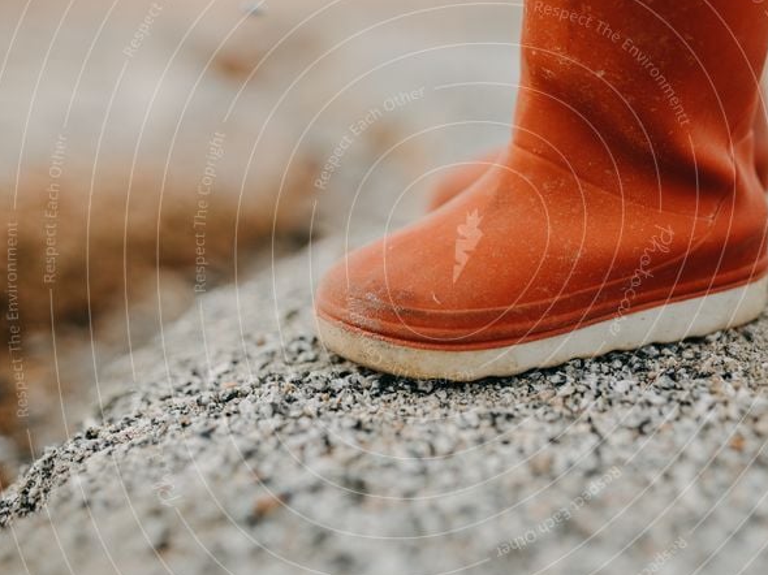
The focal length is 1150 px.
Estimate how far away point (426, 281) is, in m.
0.448
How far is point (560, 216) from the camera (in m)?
0.460
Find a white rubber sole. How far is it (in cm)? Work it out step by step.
Position in the image: (552, 346)
Edges: (326, 346), (763, 307)
Span in the image = √((763 - 326)² + (346 - 307)²) = 439 px
True span ≈ 17.8 cm
Depth = focal length × true span / span in the image = 1150 × 17.8 / 439 = 46.6 cm
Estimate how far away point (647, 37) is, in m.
0.439
